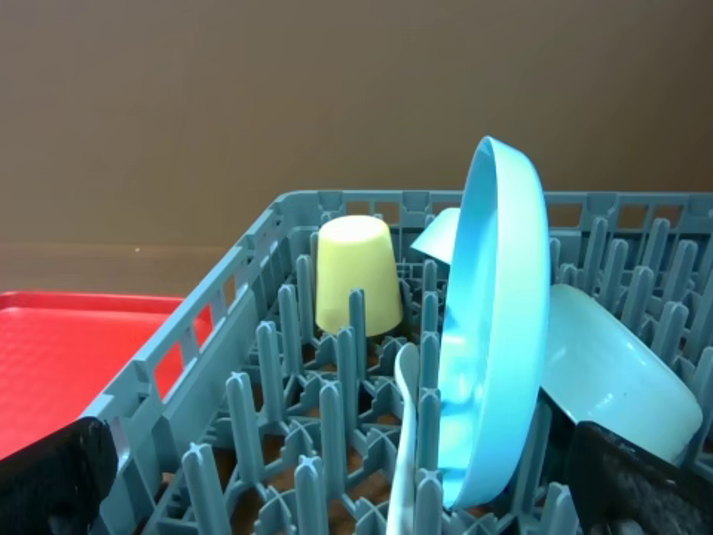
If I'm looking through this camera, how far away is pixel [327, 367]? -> approx. 40.3 cm
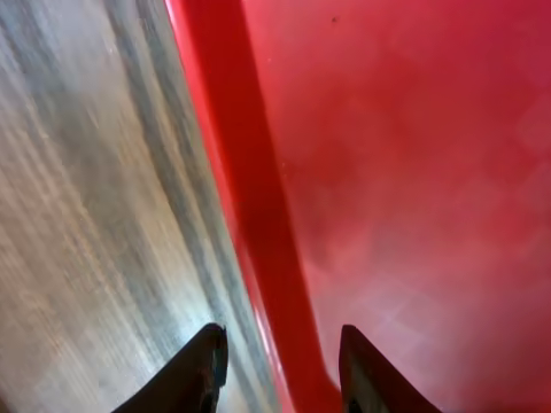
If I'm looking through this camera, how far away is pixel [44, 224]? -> approx. 12.1 cm
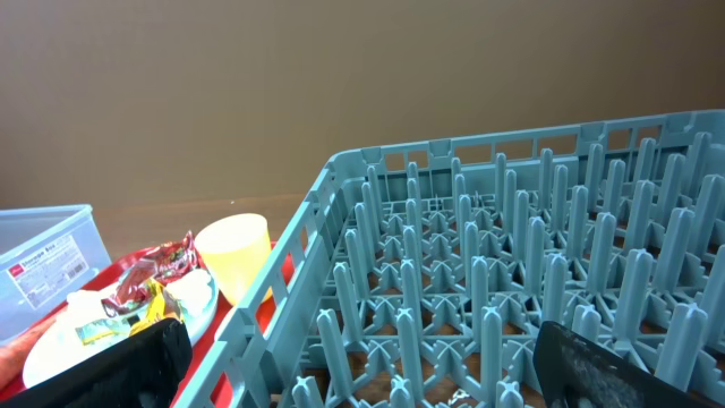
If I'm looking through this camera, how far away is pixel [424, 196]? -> approx. 51.7 cm
